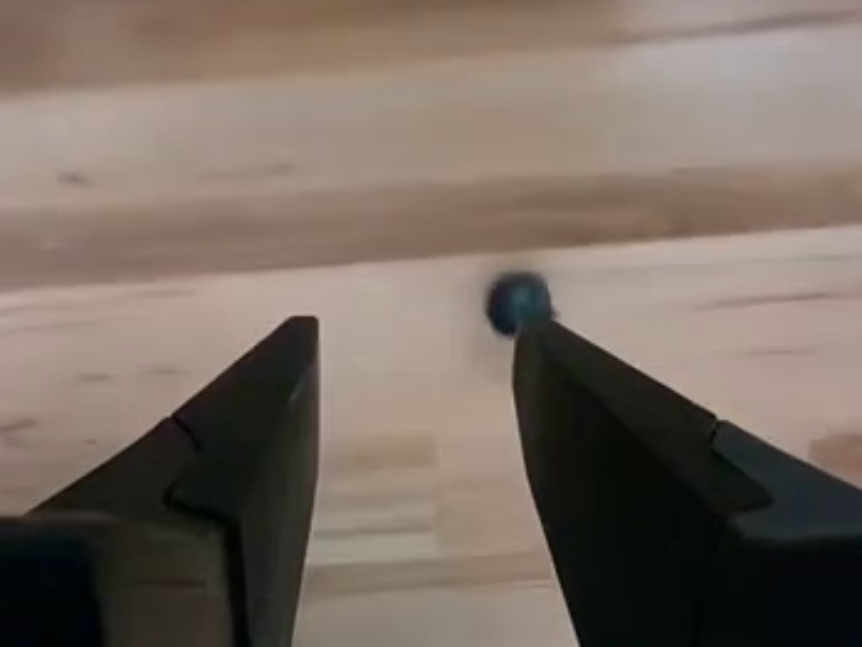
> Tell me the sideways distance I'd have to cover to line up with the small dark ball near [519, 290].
From here, 0.026 metres right.
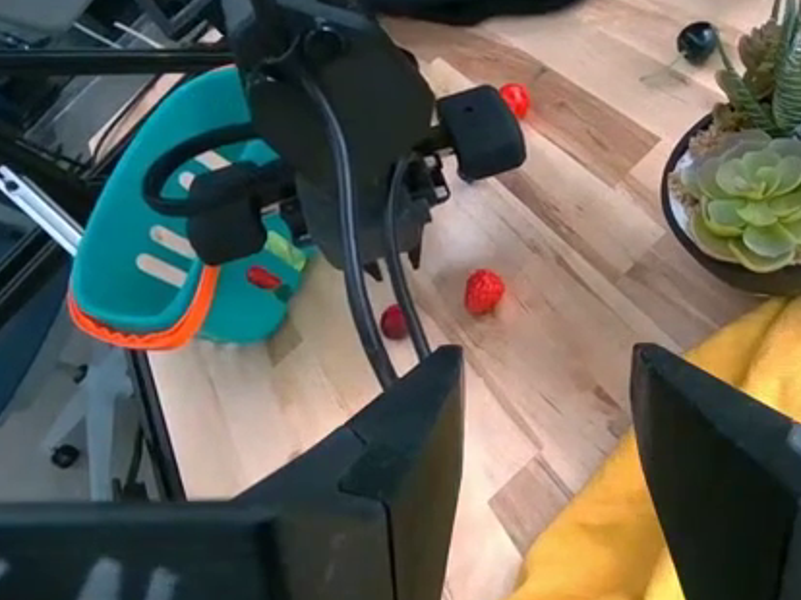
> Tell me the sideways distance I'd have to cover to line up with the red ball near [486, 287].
From here, 0.017 metres left.
